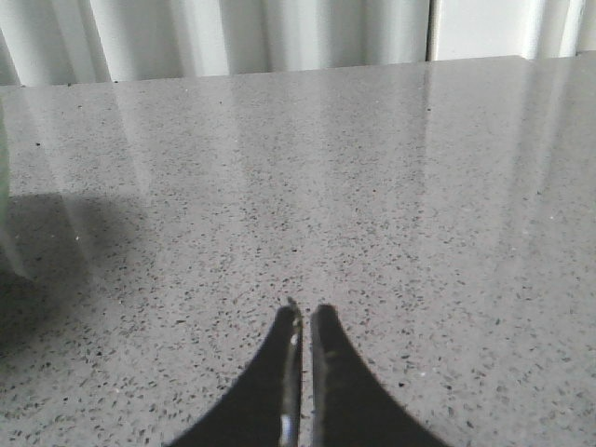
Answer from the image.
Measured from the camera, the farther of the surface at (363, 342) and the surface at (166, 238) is the surface at (166, 238).
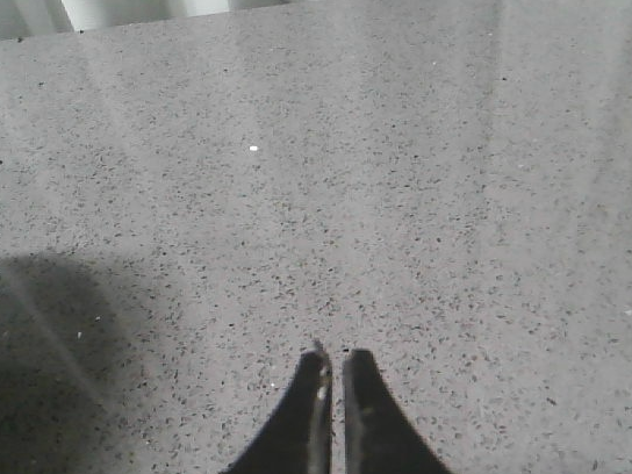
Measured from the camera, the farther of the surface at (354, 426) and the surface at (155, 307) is the surface at (155, 307).
